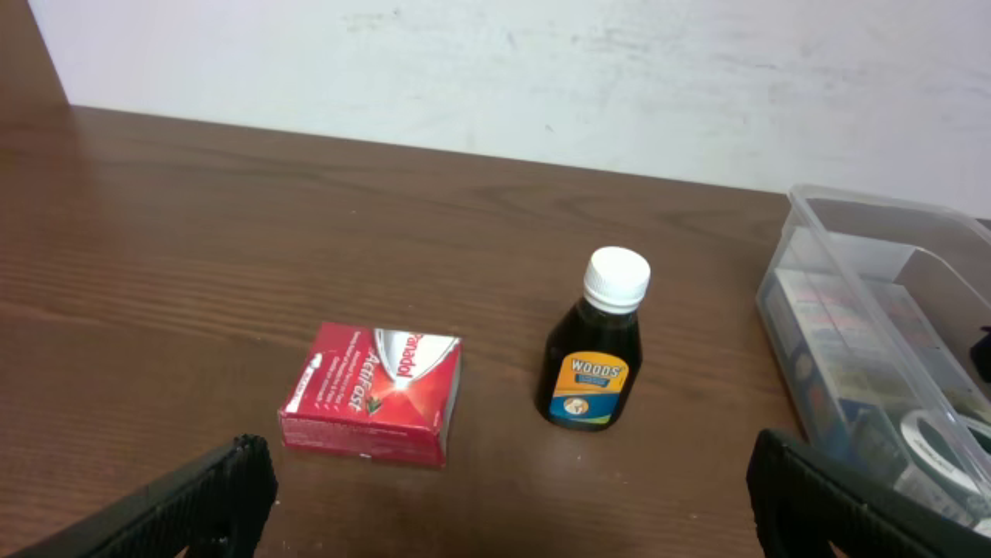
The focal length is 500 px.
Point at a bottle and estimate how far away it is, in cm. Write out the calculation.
Pixel: (596, 349)
Opposite edges: (554, 330), (639, 345)
Span in pixels = √((639 - 554)² + (345 - 330)²) = 86 px
Actual span ≈ 4.6 cm
Distance = focal length × actual span / span in pixels = 500 × 4.6 / 86 = 26.7 cm
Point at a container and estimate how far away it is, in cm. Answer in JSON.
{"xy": [867, 295], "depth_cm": 28.2}
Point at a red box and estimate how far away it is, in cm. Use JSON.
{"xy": [372, 396], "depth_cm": 26.4}
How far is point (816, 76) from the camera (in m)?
0.526
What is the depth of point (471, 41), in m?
0.532
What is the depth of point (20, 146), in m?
0.514
